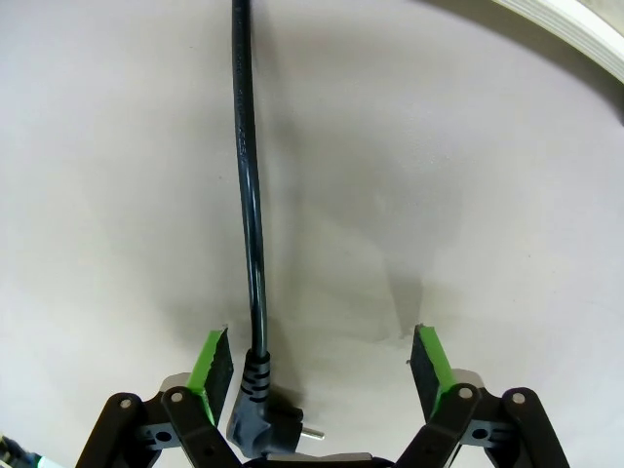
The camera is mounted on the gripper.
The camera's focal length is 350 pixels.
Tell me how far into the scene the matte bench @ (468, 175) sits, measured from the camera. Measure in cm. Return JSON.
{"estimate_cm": 12.6}
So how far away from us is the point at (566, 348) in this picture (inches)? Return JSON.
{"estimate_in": 6.3}
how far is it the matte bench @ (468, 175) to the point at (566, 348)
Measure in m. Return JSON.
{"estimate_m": 0.128}
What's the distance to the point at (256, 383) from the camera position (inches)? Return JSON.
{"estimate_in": 5.8}
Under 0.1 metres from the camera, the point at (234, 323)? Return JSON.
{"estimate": false}
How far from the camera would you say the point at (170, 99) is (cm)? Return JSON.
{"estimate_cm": 11.8}
